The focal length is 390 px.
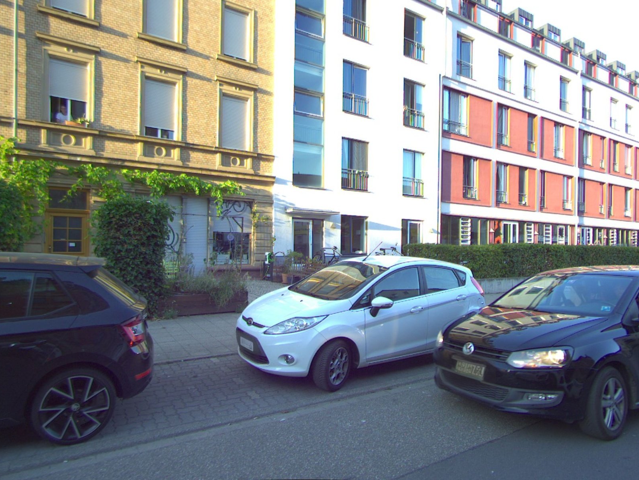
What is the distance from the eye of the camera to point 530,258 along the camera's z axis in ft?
49.5

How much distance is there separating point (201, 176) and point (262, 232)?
3.31m

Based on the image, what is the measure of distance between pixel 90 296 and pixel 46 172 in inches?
458

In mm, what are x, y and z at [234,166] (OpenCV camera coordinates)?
(-3437, -2848, 15796)

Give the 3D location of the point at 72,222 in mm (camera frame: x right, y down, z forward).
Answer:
(-8367, -561, 12987)

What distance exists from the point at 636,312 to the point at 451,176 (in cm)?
1995

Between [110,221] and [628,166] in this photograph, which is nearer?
[110,221]

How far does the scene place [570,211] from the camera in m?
30.2

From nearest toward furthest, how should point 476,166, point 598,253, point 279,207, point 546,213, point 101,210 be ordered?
1. point 101,210
2. point 279,207
3. point 598,253
4. point 476,166
5. point 546,213

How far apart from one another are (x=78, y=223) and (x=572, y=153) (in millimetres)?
32570

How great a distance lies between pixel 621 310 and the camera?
3.98 meters

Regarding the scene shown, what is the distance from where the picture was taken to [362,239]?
19.7 meters

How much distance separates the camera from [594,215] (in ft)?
106

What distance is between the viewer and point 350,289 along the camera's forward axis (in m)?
4.85

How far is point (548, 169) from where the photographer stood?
28557 millimetres

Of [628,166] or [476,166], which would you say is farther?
[628,166]

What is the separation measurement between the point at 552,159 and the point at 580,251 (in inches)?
562

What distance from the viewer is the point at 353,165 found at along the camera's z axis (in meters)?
19.2

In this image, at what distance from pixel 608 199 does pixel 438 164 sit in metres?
20.7

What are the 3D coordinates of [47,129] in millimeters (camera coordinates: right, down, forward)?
(-8801, -3442, 12406)

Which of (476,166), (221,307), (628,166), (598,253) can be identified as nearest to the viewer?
(221,307)

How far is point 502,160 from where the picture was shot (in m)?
25.8

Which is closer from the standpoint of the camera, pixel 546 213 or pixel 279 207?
pixel 279 207
